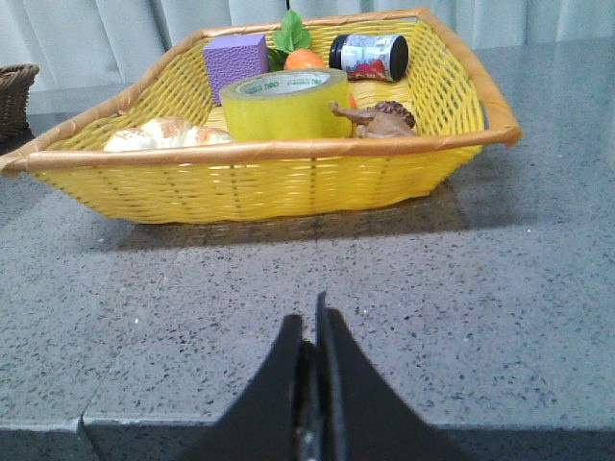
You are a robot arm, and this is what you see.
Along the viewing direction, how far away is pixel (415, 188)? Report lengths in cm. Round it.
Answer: 29
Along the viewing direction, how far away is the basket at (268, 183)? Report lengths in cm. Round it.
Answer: 28
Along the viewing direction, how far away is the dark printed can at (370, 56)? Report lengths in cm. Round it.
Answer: 52
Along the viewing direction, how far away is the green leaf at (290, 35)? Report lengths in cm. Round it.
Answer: 56
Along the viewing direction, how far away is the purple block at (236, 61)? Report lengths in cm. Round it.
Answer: 50
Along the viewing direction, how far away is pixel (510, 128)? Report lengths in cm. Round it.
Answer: 25
